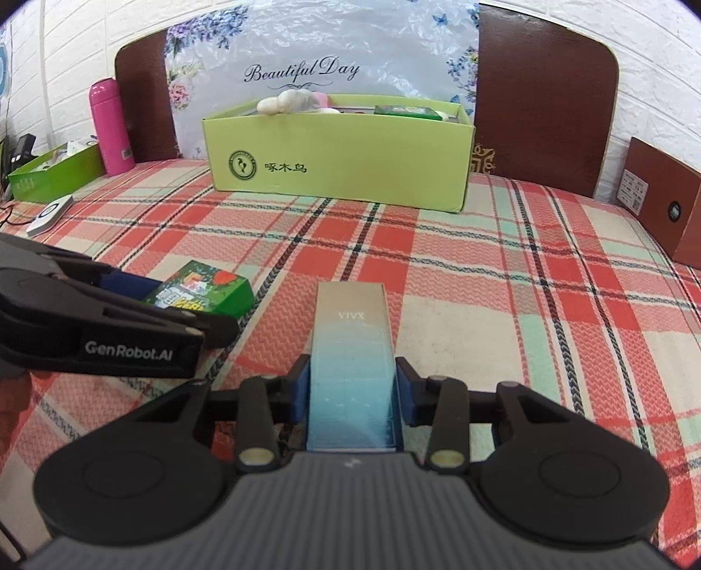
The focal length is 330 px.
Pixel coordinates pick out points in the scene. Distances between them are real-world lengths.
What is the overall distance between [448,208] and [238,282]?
0.21 metres

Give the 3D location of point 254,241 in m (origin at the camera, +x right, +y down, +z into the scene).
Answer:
(-0.082, -0.036, 0.262)

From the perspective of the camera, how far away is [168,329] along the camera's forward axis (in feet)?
0.33

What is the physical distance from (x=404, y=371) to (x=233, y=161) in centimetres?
29.7

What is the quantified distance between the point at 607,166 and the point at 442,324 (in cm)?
41.3

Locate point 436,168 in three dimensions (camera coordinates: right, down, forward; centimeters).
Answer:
(7.5, -10.5, 27.3)

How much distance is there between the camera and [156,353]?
0.10m

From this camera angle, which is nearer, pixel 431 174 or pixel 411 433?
pixel 411 433

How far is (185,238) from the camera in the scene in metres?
0.27

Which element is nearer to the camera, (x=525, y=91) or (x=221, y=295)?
(x=221, y=295)

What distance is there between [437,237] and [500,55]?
280mm

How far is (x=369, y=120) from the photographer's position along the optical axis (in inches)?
10.20

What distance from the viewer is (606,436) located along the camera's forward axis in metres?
0.05

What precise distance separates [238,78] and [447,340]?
459mm

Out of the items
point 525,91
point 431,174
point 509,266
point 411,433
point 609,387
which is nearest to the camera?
point 411,433

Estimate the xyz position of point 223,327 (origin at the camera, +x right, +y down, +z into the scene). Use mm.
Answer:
(-67, 22, 160)

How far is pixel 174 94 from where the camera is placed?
418 millimetres

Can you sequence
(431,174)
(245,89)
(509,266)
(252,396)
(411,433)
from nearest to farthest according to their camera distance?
1. (252,396)
2. (411,433)
3. (509,266)
4. (431,174)
5. (245,89)

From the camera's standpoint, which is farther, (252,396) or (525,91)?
(525,91)

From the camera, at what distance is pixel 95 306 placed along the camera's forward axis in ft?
0.28

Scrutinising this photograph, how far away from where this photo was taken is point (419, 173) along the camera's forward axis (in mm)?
281

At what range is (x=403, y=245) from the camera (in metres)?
0.26

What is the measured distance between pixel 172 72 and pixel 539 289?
59.1cm
